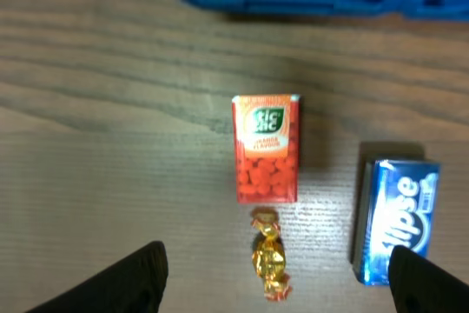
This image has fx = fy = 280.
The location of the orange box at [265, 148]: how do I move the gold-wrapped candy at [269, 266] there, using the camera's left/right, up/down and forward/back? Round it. 0 cm left, 7 cm up and 2 cm back.
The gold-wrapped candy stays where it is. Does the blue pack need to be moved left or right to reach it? Left.
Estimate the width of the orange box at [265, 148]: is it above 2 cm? Yes.
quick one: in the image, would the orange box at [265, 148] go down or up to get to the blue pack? Down.
